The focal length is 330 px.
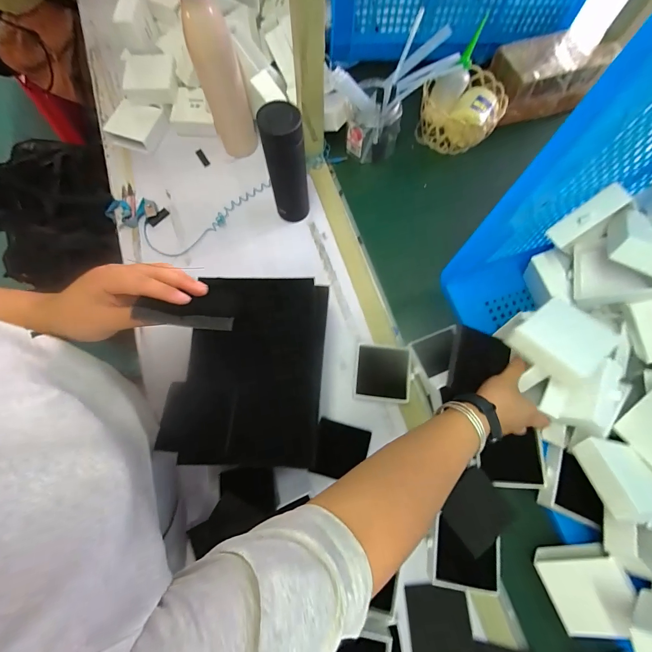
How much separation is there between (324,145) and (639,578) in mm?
849

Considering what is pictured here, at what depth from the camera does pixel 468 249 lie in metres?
0.516

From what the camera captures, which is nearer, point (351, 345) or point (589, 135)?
point (589, 135)

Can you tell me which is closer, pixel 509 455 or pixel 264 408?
pixel 264 408

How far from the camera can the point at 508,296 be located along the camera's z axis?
0.592m

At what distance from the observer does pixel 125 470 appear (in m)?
0.245

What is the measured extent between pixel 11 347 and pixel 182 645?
24.1cm

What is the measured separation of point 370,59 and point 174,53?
43.3cm

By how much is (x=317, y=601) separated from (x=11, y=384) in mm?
265

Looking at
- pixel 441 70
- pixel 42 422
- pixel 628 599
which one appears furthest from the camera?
pixel 441 70

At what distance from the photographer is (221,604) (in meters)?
0.188

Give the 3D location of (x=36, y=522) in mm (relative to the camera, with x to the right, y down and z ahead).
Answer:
(-168, 114, 194)

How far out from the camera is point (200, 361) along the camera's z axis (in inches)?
17.24

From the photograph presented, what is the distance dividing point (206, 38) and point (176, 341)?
49.6 cm

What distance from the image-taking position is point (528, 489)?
0.481 m

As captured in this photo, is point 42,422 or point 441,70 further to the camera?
point 441,70

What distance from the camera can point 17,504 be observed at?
0.196 m

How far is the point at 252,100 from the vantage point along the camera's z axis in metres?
0.635

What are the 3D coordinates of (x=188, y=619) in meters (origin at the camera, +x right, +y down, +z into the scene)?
(-0.073, 0.156, 0.176)

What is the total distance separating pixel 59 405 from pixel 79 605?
15.6cm

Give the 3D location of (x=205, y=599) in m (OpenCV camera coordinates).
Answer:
(-0.069, 0.155, 0.189)

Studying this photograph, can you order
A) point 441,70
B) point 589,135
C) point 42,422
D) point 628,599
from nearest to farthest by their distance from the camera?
point 42,422 < point 589,135 < point 628,599 < point 441,70

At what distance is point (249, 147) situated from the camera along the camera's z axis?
76.3cm
